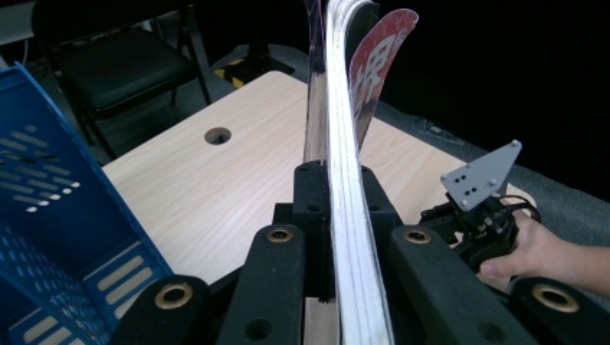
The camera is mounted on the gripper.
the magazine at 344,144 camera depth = 9 cm
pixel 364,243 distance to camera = 7 cm
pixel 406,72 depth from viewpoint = 141 cm
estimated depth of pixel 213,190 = 51 cm
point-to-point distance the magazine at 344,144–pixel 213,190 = 45 cm
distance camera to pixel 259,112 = 64 cm
